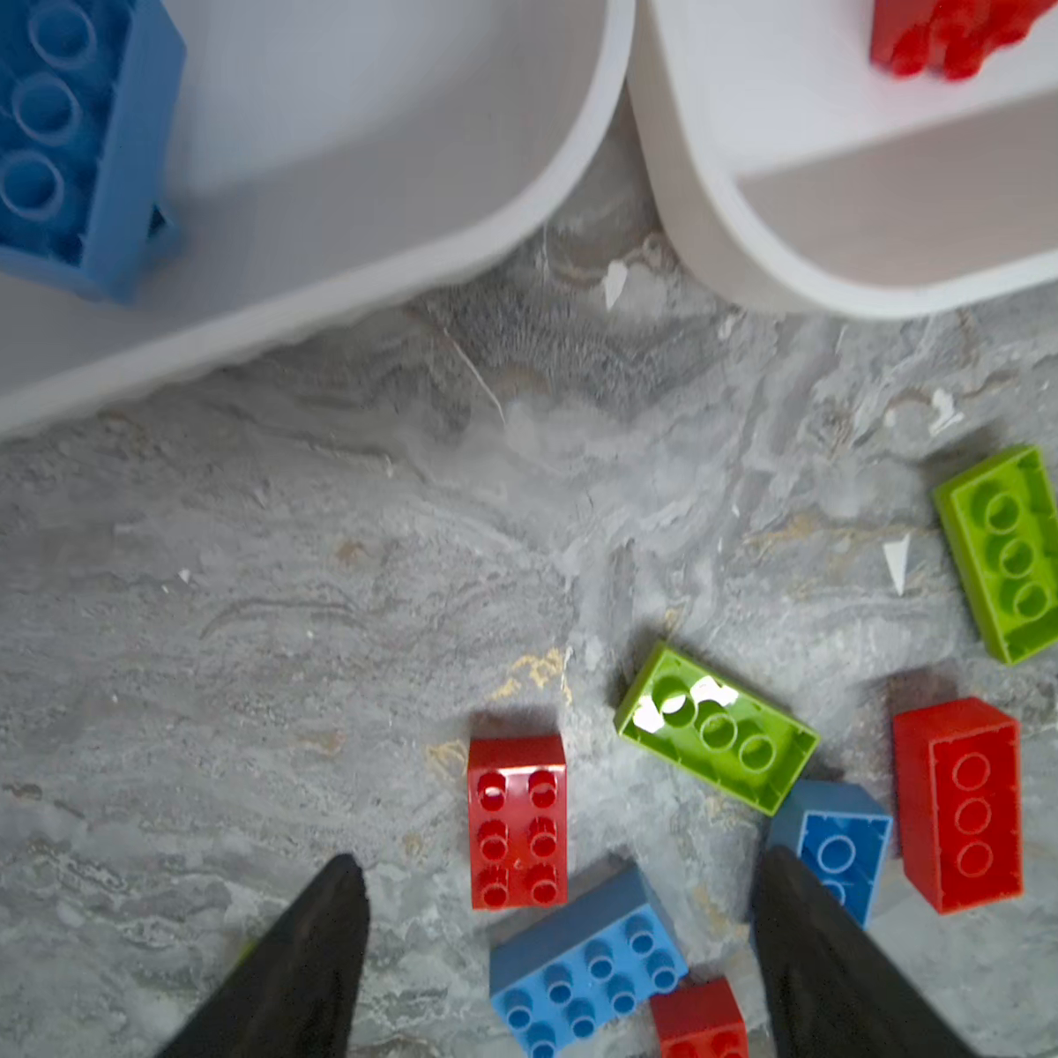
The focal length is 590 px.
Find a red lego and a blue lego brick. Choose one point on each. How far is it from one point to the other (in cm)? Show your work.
Red lego: pixel (955, 743), depth ≈ 20.0 cm
Blue lego brick: pixel (578, 972), depth ≈ 20.1 cm
Difference across the image ≈ 14.7 cm
Depth difference = 20.1 − 20.0 = 0.1 cm
Distance = √(difference across the image² + depth difference²) = √(14.7² + 0.1²) = 14.7 cm
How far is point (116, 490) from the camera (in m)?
0.18
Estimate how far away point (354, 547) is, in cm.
18.7
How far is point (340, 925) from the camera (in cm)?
8.3
